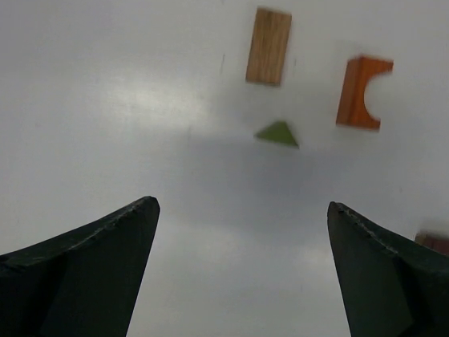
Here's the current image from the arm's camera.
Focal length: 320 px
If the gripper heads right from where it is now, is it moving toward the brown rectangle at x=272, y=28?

Yep

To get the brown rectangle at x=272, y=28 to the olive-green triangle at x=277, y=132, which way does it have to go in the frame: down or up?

Down

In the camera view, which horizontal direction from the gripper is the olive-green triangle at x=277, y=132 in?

Right

